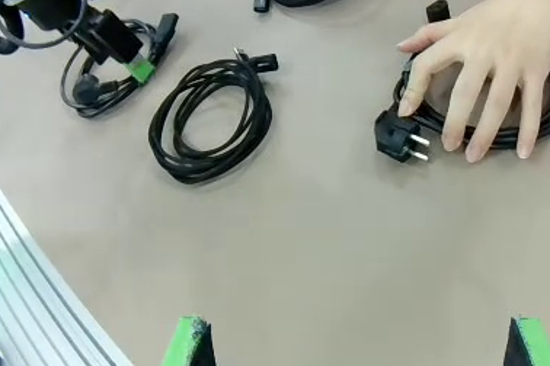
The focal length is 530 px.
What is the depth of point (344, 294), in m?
0.425
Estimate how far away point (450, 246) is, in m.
0.418
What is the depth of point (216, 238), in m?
0.483
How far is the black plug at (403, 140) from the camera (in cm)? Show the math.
Physical span ~ 5.6 cm
Opposite edges: (377, 119), (427, 159)
Apparent span = sqrt((427 - 377)**2 + (159 - 119)**2) = 64 px
Depth = focal length * physical span / apparent span = 530 * 5.6 / 64 = 46.4 cm
